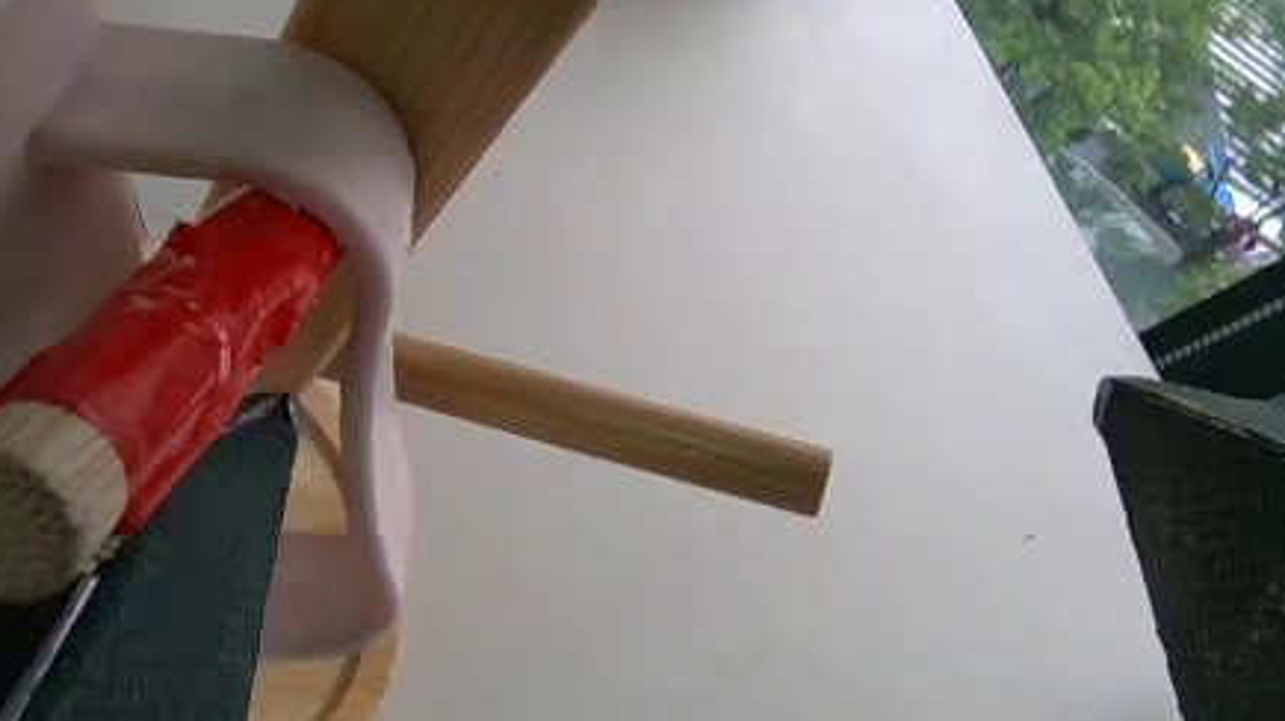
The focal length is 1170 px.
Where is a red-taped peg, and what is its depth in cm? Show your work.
Pixel: (152, 385)
Edges: (68, 335), (193, 460)
Apparent span = √((193 − 68)² + (460 − 335)²) = 177 px
True span ≈ 1.0 cm
Depth = focal length × true span / apparent span = 1170 × 1.0 / 177 = 6.6 cm
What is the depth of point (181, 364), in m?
0.07
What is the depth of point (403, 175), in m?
0.10
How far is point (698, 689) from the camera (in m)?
0.26
